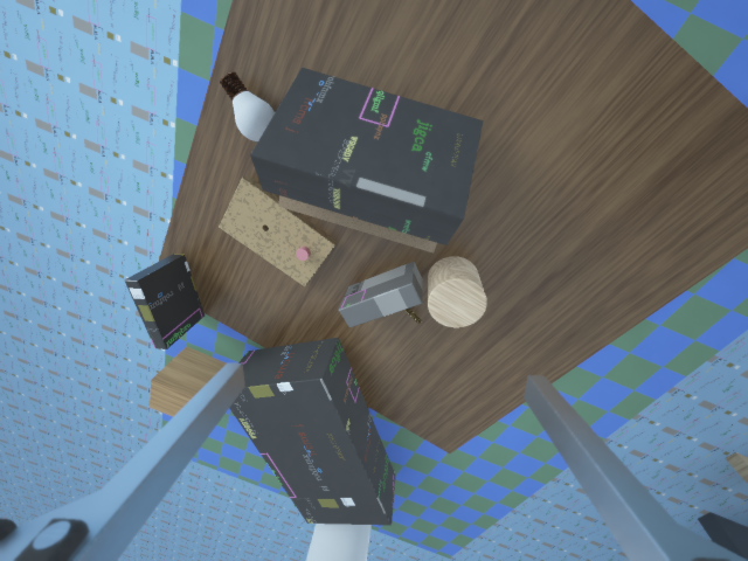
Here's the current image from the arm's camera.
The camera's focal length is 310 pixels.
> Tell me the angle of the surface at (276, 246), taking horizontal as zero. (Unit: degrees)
0°.
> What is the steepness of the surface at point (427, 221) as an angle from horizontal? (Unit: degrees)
39°.
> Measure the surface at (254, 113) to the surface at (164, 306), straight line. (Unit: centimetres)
19.3 centimeters.
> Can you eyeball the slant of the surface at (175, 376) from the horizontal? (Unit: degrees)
90°.
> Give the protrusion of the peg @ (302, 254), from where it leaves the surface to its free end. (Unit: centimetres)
0.7 centimeters.
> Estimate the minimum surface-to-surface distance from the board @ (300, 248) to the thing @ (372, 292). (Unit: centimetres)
3.3 centimeters.
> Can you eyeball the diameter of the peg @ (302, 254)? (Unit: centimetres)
1.1 centimeters.
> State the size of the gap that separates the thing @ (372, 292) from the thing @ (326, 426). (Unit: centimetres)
5.0 centimeters.
